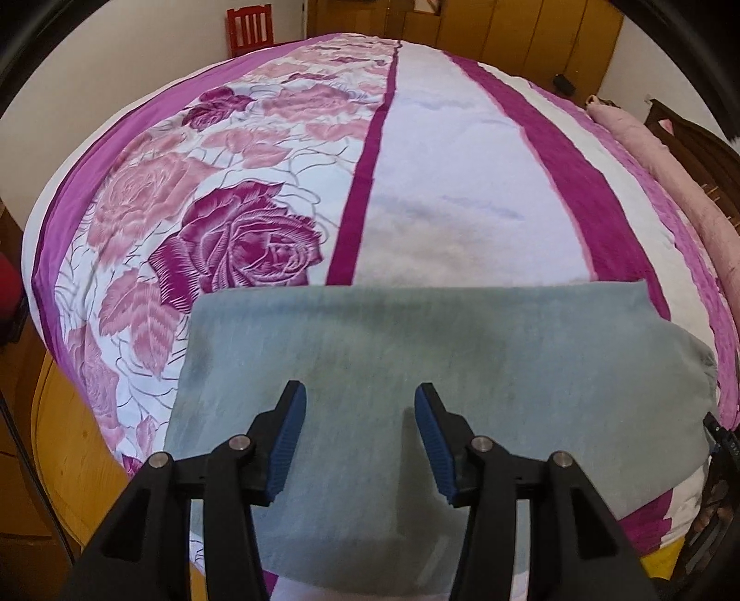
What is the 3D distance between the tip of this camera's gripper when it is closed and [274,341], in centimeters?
5.2

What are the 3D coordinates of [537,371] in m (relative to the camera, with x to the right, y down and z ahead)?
(0.107, 0.033, 0.141)

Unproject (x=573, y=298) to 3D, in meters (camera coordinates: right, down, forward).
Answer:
(0.153, -0.012, 0.157)

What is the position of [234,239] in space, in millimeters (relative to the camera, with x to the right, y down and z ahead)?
(-81, -50, 170)

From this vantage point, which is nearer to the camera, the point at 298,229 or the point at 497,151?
the point at 298,229

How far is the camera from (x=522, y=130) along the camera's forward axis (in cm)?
31.0

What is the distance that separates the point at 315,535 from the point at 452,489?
0.263 feet

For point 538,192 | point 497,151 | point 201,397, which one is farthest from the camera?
point 497,151

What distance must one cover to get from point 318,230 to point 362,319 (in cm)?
6.6

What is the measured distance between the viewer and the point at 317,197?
0.184m

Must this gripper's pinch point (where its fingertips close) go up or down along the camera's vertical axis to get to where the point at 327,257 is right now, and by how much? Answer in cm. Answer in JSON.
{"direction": "up", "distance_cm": 7.0}

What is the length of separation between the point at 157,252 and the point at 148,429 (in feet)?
0.416

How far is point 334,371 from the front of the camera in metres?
0.142

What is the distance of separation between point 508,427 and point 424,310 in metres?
0.082

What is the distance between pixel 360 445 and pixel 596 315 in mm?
188

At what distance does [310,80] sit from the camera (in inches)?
11.11

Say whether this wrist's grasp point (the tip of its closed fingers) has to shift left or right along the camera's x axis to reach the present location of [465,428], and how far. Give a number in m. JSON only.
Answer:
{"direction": "right", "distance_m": 0.037}

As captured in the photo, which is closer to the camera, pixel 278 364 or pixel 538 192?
pixel 278 364

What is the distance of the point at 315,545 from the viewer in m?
0.099

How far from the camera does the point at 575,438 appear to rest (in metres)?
0.125

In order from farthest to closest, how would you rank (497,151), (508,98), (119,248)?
(508,98)
(497,151)
(119,248)

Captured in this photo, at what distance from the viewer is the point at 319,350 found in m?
0.146

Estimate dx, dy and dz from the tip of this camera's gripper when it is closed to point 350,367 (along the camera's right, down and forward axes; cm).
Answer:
(-0.3, -0.8, 1.2)

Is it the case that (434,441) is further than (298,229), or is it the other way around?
(298,229)

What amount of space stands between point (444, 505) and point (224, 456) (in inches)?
4.23

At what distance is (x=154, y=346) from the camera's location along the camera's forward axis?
15.3cm

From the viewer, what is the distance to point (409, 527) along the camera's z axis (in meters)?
0.107
